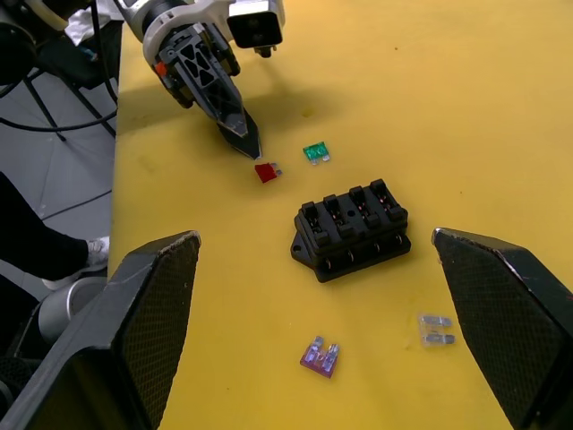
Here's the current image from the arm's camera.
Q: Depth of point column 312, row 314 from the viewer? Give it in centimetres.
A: 21
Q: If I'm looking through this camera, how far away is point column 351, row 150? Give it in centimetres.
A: 29
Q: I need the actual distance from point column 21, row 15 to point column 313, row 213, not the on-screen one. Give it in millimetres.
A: 314
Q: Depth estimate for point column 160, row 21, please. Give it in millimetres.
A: 301
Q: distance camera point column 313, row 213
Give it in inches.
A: 9
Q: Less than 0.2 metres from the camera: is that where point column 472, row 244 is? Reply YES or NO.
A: YES
